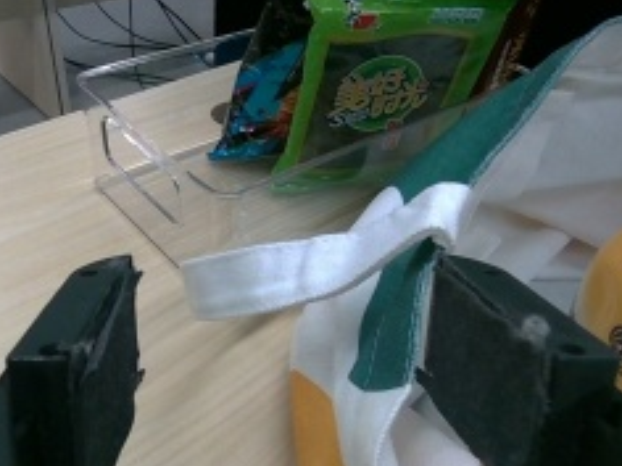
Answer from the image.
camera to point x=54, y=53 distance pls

Estimated at 1529 mm.

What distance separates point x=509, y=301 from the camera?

Somewhere near 88 mm.

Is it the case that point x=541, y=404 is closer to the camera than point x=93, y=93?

Yes.

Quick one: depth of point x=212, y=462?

238 mm or so.

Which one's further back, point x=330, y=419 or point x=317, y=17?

Point x=317, y=17, I'd say.

